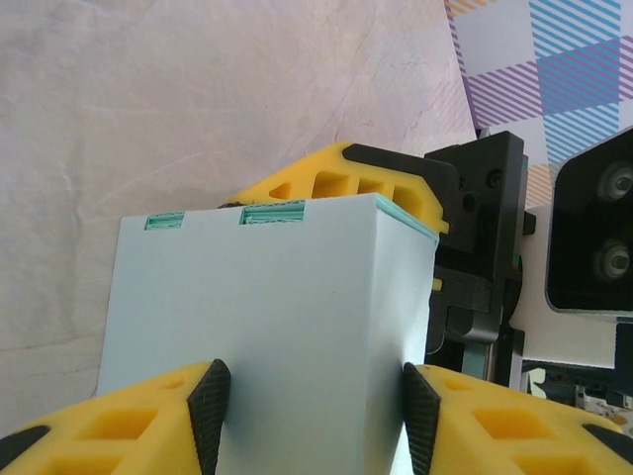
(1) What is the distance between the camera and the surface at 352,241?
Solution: Looking through the camera, the surface at 352,241 is about 7.8 centimetres away.
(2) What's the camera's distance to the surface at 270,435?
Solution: In this image, the depth of the surface at 270,435 is roughly 8.3 centimetres.
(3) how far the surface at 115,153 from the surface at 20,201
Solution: A string stretched from the surface at 115,153 to the surface at 20,201 would measure 3.4 centimetres.
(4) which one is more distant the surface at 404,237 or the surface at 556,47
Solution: From the camera's viewpoint, the farther of the surface at 404,237 and the surface at 556,47 is the surface at 556,47.
